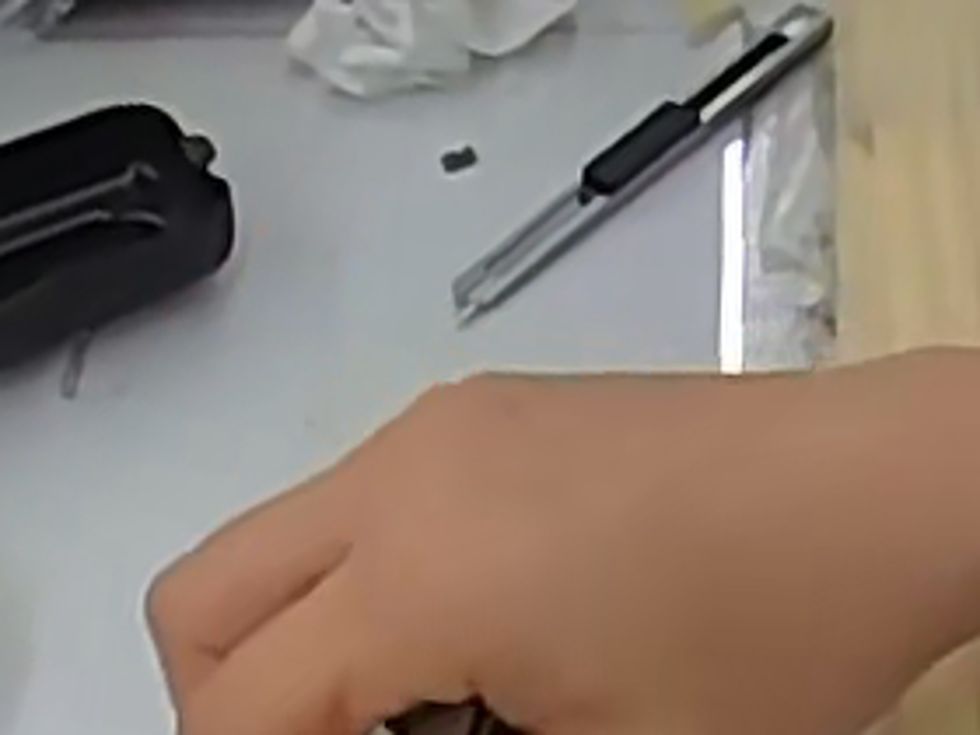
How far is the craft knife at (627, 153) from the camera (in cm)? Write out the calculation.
Edge pixels: (452, 304), (823, 13)
Actual span across the view ≈ 11.1 cm
Span in pixels = √((823 − 452)² + (304 − 13)²) = 472 px
Focal length ≈ 1980 px
Depth = focal length × actual span ÷ span in pixels = 1980 × 11.1 ÷ 472 = 46.6 cm
